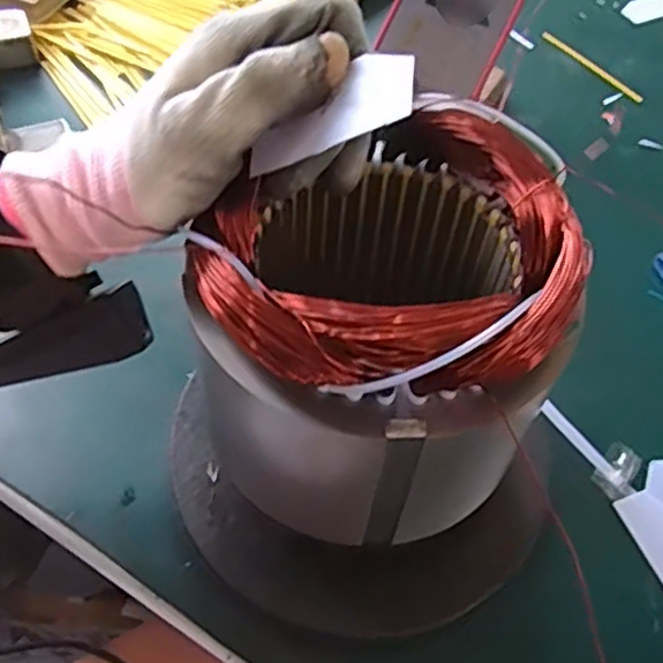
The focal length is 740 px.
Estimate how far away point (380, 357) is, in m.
0.269
